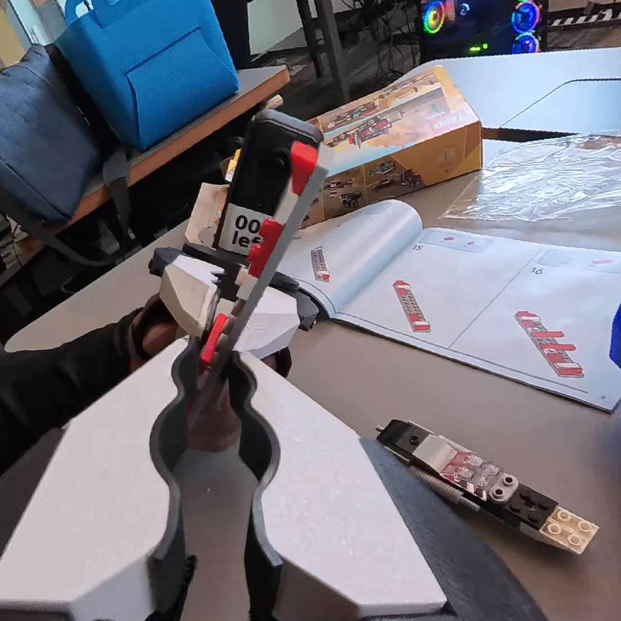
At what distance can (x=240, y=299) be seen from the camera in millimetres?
128

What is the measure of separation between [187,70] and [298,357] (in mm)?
929

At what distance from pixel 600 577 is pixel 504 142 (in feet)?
1.412

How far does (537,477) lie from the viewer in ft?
0.820

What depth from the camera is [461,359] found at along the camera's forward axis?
325 mm

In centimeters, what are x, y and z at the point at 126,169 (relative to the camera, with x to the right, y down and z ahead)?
(-41.8, -30.7, 102.2)

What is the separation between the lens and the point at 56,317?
0.581 meters

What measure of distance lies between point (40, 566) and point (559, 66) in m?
0.711

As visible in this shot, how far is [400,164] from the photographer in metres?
0.500

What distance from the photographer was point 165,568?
61 millimetres

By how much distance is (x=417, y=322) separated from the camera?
365mm

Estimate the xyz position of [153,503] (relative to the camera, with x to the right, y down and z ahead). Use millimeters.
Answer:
(-27, 33, 70)

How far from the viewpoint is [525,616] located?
6.5cm

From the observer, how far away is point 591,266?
36.0cm

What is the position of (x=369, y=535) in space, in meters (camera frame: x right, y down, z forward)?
(0.009, 0.037, 0.073)
